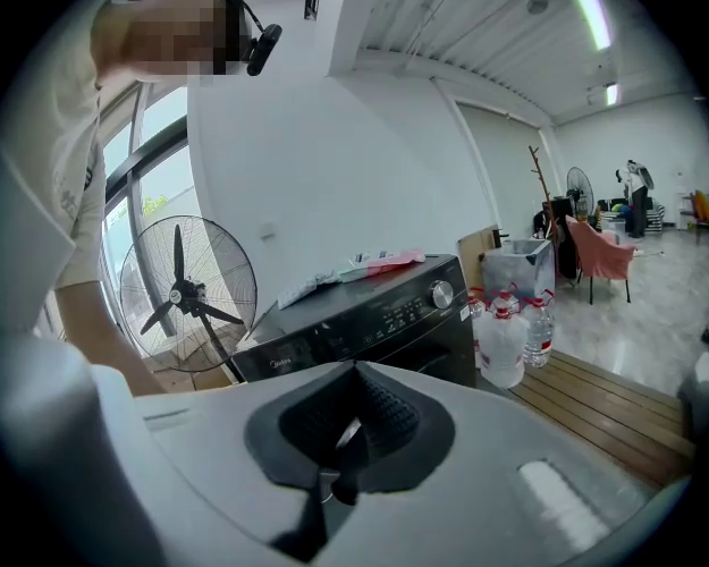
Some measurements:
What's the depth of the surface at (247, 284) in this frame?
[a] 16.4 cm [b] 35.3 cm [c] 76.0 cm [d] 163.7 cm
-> c
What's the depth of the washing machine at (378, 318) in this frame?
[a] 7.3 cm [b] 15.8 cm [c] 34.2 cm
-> c
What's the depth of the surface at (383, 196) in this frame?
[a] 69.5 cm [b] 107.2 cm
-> b
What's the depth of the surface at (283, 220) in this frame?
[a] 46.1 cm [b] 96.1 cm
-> b
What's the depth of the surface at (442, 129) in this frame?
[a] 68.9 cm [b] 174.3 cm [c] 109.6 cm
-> c
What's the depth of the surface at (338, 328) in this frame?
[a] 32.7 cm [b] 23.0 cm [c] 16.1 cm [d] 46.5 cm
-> a
